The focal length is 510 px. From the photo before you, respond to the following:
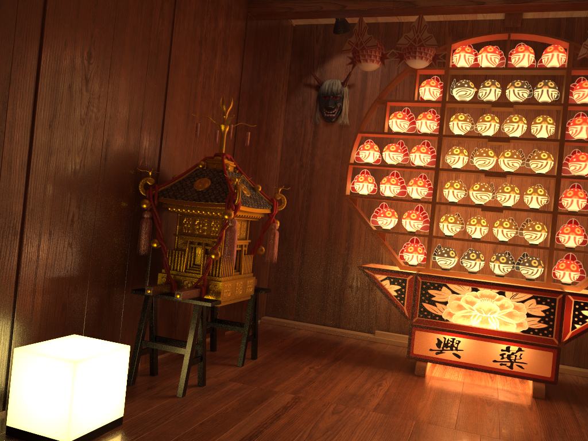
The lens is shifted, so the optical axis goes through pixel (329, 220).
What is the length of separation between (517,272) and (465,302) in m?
0.83

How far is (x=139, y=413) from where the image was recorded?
2.14m

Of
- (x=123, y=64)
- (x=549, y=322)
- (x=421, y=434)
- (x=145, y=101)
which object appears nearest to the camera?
(x=421, y=434)

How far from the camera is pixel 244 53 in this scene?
3.55 meters

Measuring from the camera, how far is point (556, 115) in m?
3.68

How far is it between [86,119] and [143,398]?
1.29 meters

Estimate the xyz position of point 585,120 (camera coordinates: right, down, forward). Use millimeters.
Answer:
(1540, -602, 3047)

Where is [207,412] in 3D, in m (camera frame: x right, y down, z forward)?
(-0.54, 0.84, 2.23)

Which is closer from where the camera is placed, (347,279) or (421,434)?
(421,434)

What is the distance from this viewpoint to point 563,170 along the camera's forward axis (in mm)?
3167

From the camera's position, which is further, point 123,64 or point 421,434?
point 123,64

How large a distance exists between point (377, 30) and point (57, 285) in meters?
3.06

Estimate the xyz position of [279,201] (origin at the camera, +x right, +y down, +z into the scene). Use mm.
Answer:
(-427, -159, 4320)

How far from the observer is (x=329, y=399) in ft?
8.35

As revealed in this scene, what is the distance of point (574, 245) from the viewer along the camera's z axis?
121 inches

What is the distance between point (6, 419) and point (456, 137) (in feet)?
9.12

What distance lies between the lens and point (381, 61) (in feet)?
10.6

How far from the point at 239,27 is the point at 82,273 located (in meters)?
2.00

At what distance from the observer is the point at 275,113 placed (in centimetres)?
414

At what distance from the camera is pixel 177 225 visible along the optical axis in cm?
270

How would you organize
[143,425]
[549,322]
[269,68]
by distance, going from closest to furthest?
1. [143,425]
2. [549,322]
3. [269,68]

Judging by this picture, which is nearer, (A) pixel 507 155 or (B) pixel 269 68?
(A) pixel 507 155

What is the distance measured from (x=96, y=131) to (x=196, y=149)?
82 centimetres
